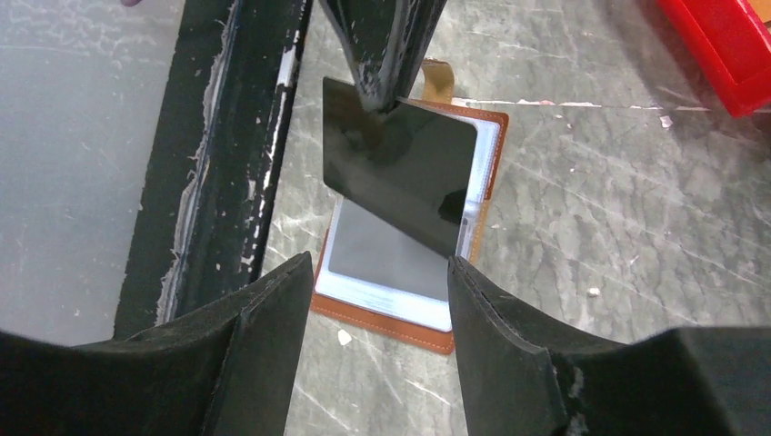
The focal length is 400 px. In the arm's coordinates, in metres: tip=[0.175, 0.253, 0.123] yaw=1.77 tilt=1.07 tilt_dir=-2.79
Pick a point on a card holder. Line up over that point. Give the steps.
Card holder: at (426, 338)
Spot straight below the gripper: (429, 275)
Gap right in the picture ≈ -0.003 m
Gap up in the picture ≈ -0.039 m
Picture right, in the arm's axes = (cos(yaw), sin(yaw)) = (cos(1.77), sin(1.77)) = (-0.198, 0.980)
Picture up, in the arm's axes = (-sin(yaw), cos(yaw)) = (-0.980, -0.198)
Move = gap right · picture right + gap up · picture up = -0.003 · (-0.198, 0.980) + (-0.039) · (-0.980, -0.198) = (0.039, 0.005) m
Goal = tip + move = (0.175, 0.253) + (0.039, 0.005) = (0.214, 0.258) m
Distance to move = √(0.039² + 0.005²) = 0.039 m
Lined up before moving (within 0.02 m)? 0.039 ≥ 0.02, so no
